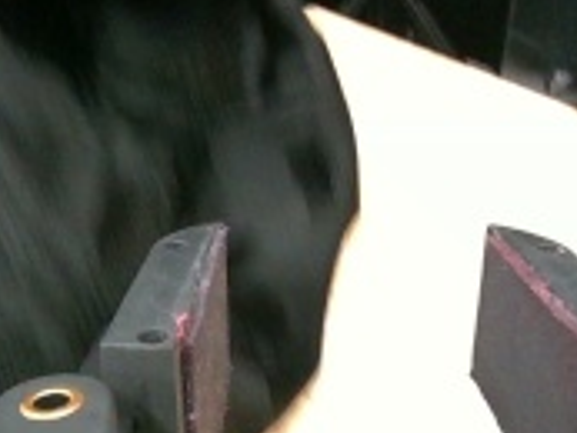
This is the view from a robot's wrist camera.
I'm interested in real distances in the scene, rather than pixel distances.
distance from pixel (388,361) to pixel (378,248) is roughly 86 mm
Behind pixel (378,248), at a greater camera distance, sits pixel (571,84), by 1372 mm.
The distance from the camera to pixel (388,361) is 360 mm.
